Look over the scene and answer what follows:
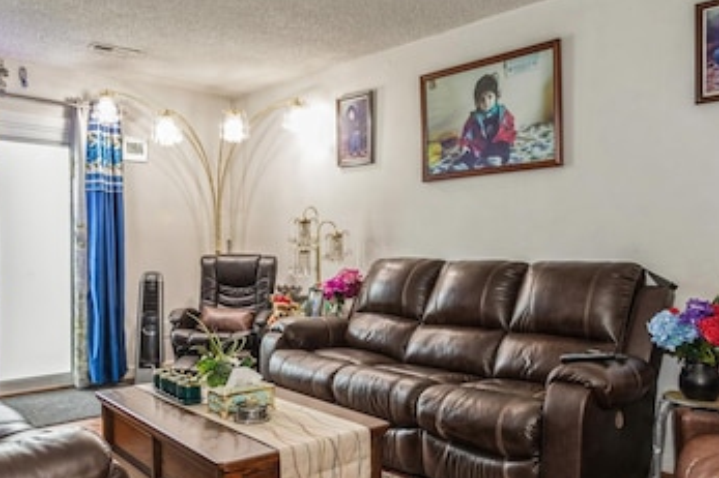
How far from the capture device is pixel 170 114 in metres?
5.09

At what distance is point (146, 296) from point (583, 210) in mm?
3385

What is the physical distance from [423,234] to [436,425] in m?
1.81

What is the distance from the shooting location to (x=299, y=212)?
5.29m

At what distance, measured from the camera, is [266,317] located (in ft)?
14.7

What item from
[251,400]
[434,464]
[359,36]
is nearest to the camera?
[251,400]

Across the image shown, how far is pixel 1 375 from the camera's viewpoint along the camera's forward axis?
488 cm

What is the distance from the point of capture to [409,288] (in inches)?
154

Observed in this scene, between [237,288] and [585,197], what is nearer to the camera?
[585,197]

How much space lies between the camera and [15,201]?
500cm

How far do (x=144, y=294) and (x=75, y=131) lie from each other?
1377mm

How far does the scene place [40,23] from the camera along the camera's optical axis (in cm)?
397

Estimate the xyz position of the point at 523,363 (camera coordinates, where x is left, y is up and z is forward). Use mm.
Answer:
(-801, -615, 3111)

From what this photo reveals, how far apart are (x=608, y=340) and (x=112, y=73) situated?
164 inches

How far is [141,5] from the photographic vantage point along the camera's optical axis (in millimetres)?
3696

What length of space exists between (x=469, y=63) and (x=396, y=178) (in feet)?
3.00

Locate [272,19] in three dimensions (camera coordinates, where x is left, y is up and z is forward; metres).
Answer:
(0.53, 1.31, 3.96)

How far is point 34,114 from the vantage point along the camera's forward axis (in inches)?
193

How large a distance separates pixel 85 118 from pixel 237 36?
5.16ft

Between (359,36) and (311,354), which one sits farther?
(359,36)

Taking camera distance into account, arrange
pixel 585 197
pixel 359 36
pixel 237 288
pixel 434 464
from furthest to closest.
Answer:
pixel 237 288 > pixel 359 36 > pixel 585 197 > pixel 434 464

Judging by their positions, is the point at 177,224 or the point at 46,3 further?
the point at 177,224

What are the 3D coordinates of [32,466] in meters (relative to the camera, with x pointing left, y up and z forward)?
(0.75, -0.53, 1.43)
